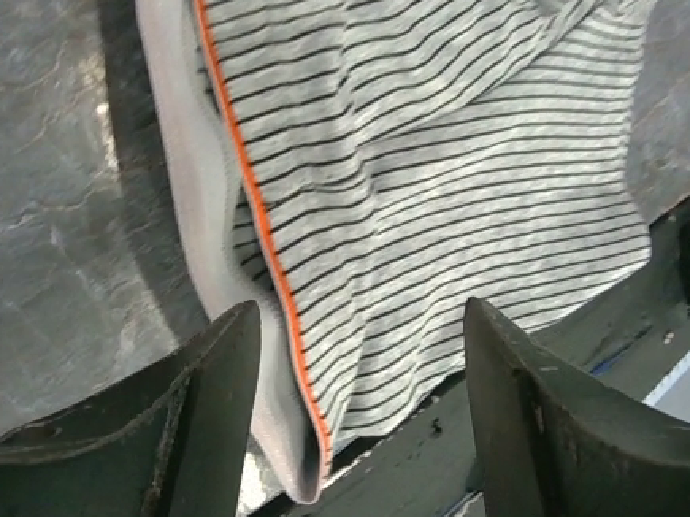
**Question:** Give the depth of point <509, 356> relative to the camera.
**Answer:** 10.6 cm.

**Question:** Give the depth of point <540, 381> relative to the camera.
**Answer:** 9.4 cm.

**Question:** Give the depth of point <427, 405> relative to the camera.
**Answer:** 27.3 cm.

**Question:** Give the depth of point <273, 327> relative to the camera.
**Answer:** 19.6 cm.

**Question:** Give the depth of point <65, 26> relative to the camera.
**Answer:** 15.4 cm.

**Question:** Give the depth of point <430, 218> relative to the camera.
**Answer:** 24.8 cm.

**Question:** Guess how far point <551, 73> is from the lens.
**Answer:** 27.5 cm.

